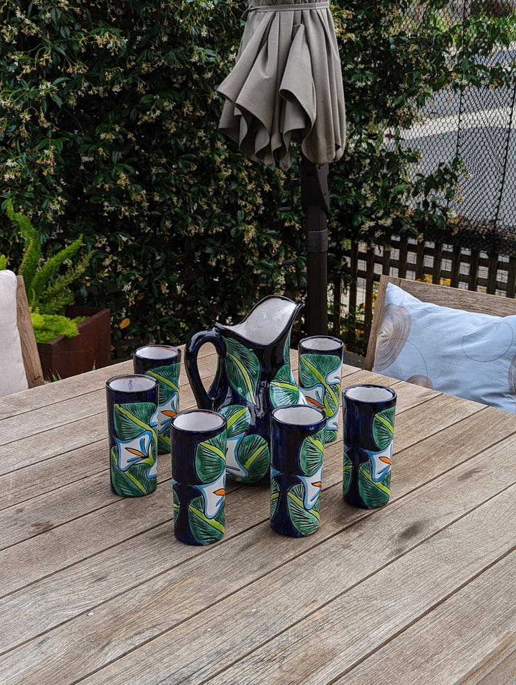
Edge to edge, the umbrella pole near <316, 244> spans 5 centimetres.
By real-world size, the winner out of the ceramic pitcher near <249, 382> and the tall ceramic tumbler near <198, 475> is the ceramic pitcher.
From the camera's viewpoint, the closer of the ceramic pitcher near <249, 382> and the planter box is the ceramic pitcher.
The distance between the lens and the tall ceramic tumbler near <198, 475> is 132 centimetres.
